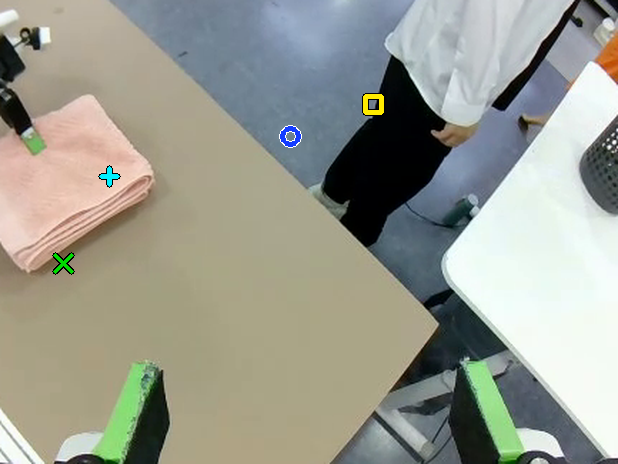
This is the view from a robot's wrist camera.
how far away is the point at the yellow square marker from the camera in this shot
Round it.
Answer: 228 cm
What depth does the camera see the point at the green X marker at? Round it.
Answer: 69 cm
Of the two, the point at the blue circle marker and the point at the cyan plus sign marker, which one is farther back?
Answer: the point at the blue circle marker
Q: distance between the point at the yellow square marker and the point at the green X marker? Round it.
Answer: 183 cm
